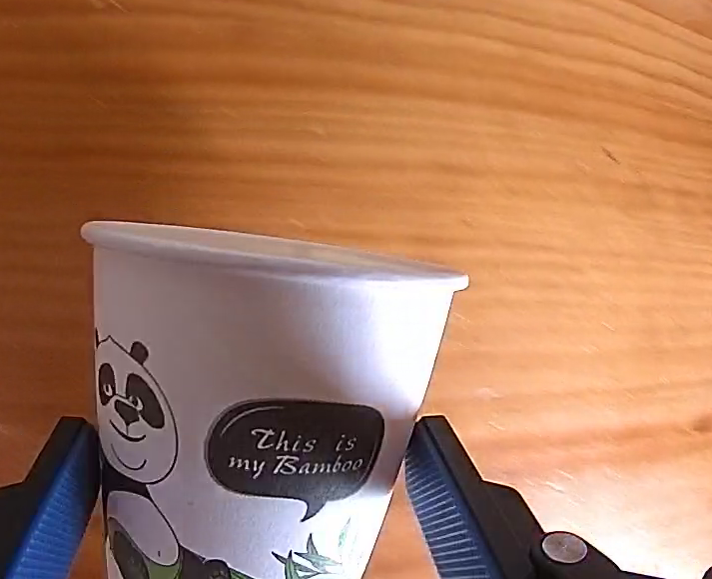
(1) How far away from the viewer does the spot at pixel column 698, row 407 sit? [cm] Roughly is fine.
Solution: 22
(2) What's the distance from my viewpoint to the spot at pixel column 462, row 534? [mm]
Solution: 90
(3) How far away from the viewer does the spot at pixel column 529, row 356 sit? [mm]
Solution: 191
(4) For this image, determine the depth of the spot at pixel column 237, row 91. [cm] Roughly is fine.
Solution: 16
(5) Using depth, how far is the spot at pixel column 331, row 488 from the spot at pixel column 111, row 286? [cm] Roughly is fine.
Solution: 5
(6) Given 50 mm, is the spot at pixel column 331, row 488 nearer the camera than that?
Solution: no
